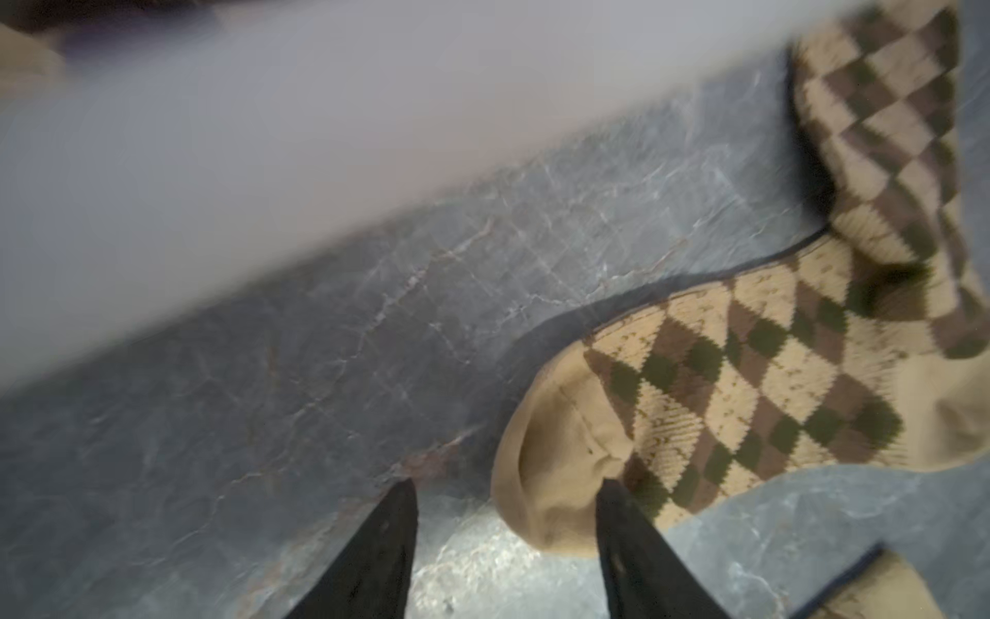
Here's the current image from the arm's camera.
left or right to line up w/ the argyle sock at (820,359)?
right
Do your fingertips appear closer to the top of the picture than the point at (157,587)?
yes
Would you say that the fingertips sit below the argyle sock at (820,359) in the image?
yes
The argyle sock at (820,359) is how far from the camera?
130 mm
